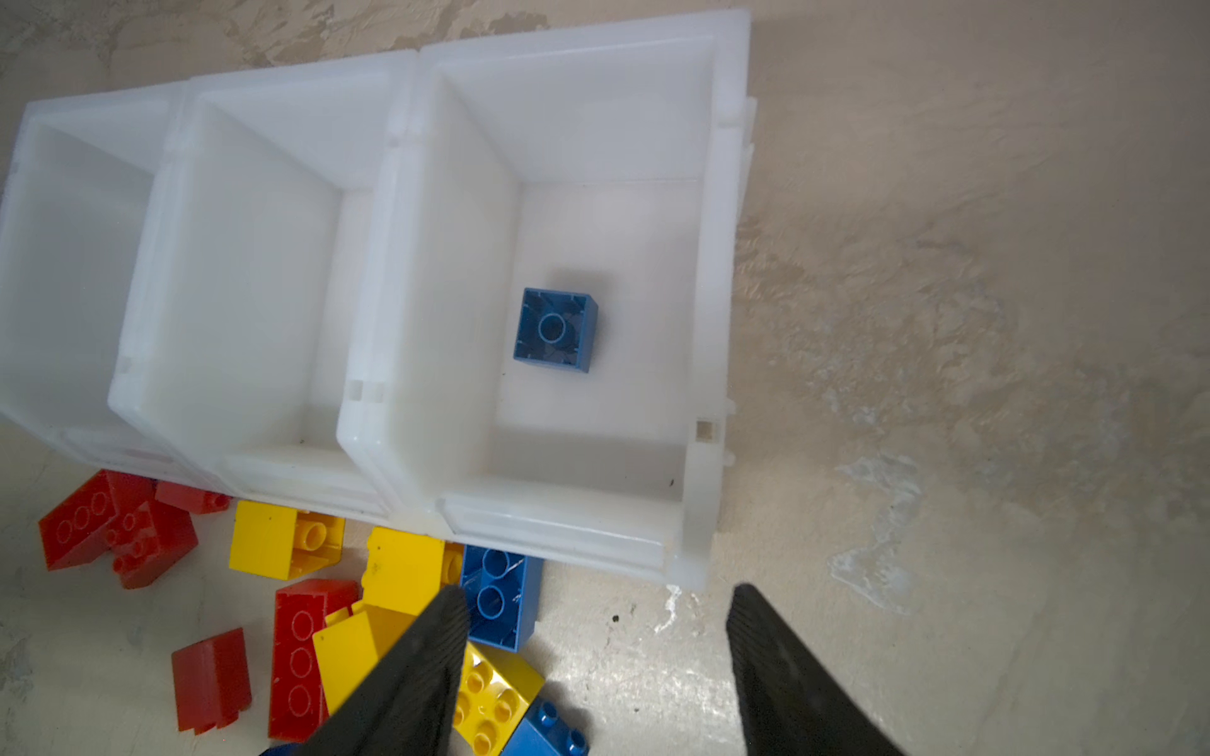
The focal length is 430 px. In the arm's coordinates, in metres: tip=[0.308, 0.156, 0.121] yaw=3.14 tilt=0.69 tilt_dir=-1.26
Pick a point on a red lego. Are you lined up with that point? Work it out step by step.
Red lego: at (212, 686)
Where the gripper would land if lowered vertically: (644, 555)
Gap right in the image ≈ -0.244 m
Gap up in the image ≈ -0.082 m
Image right, in the arm's axes = (cos(yaw), sin(yaw)) = (cos(3.14), sin(3.14)) = (-1.000, 0.002)
Image up, in the arm's axes = (-sin(yaw), cos(yaw)) = (-0.002, -1.000)
Move = gap right × image right + gap up × image up = -0.244 × (-1.000, 0.002) + (-0.082) × (-0.002, -1.000) = (0.244, 0.082) m
Goal = tip + move = (0.308, 0.156) + (0.244, 0.082) = (0.552, 0.238) m
Length of the move = √(0.244² + 0.082²) = 0.257 m
Lined up (within 0.02 m)? 0.257 ≥ 0.02, so no
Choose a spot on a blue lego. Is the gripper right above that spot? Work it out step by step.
Blue lego: at (556, 329)
Where the gripper would land if lowered vertically: (644, 555)
Gap right in the image ≈ -0.042 m
Gap up in the image ≈ 0.089 m
Image right, in the arm's axes = (cos(yaw), sin(yaw)) = (cos(3.14), sin(3.14)) = (-1.000, 0.002)
Image up, in the arm's axes = (-sin(yaw), cos(yaw)) = (-0.002, -1.000)
Move = gap right × image right + gap up × image up = -0.042 × (-1.000, 0.002) + 0.089 × (-0.002, -1.000) = (0.042, -0.089) m
Goal = tip + move = (0.308, 0.156) + (0.042, -0.089) = (0.350, 0.067) m
Length of the move = √(0.042² + (-0.089)²) = 0.098 m
Lined up (within 0.02 m)? 0.098 ≥ 0.02, so no
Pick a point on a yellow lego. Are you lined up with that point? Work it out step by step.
Yellow lego: at (287, 542)
Where the gripper would land if lowered vertically: (644, 555)
Gap right in the image ≈ -0.179 m
Gap up in the image ≈ -0.006 m, ignoring height (the point only appears above the landing spot because of the viewpoint)
Image right, in the arm's axes = (cos(yaw), sin(yaw)) = (cos(3.14), sin(3.14)) = (-1.000, 0.002)
Image up, in the arm's axes = (-sin(yaw), cos(yaw)) = (-0.002, -1.000)
Move = gap right × image right + gap up × image up = -0.179 × (-1.000, 0.002) + (-0.006) × (-0.002, -1.000) = (0.179, 0.006) m
Goal = tip + move = (0.308, 0.156) + (0.179, 0.006) = (0.487, 0.162) m
Length of the move = √(0.179² + 0.006²) = 0.179 m
Lined up (within 0.02 m)? 0.179 ≥ 0.02, so no
